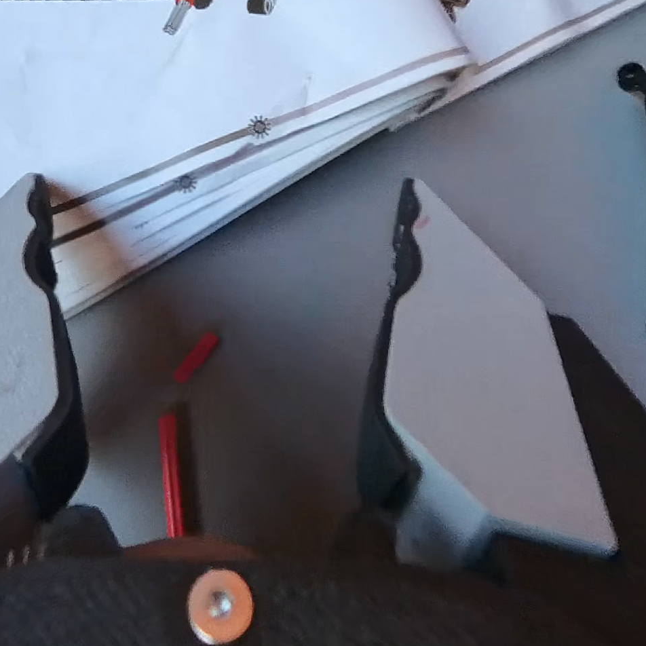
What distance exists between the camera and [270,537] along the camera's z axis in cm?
15.2

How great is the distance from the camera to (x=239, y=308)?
6.14 inches

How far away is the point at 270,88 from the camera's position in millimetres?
141

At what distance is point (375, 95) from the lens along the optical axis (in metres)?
0.14

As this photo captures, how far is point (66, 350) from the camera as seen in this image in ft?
0.25

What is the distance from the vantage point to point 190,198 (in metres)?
0.14

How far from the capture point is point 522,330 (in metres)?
0.09

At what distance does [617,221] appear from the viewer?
208 millimetres

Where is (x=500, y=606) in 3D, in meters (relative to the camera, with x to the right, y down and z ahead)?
(0.015, 0.025, 0.059)

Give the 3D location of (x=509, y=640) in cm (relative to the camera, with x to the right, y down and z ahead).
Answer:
(1.5, 2.6, 5.7)

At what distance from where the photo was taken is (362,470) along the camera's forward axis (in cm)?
8.6
